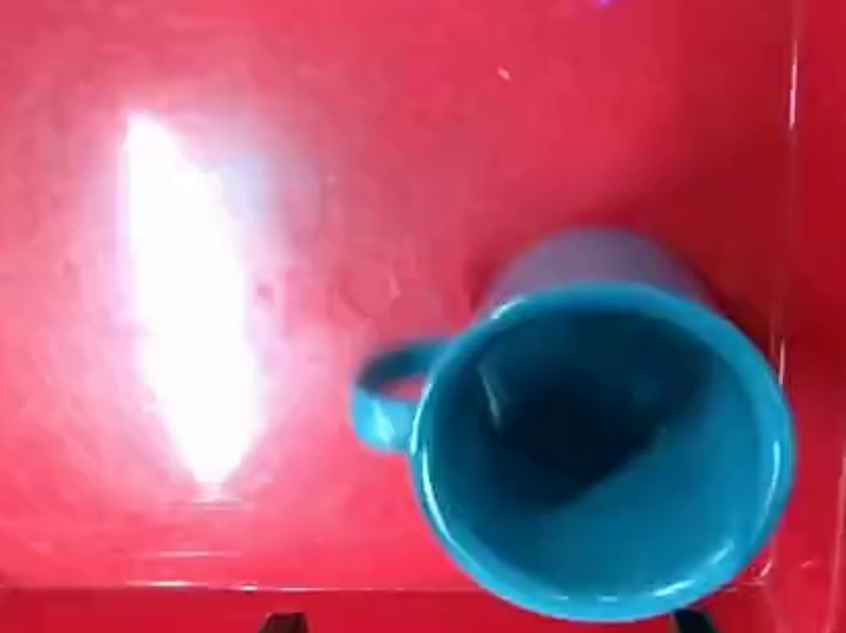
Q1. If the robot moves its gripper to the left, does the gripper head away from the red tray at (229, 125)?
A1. No

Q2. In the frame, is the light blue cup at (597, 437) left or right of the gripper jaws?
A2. Right

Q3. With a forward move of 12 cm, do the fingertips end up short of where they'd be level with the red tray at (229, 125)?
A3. No

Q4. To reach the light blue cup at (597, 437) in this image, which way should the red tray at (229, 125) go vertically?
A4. Down

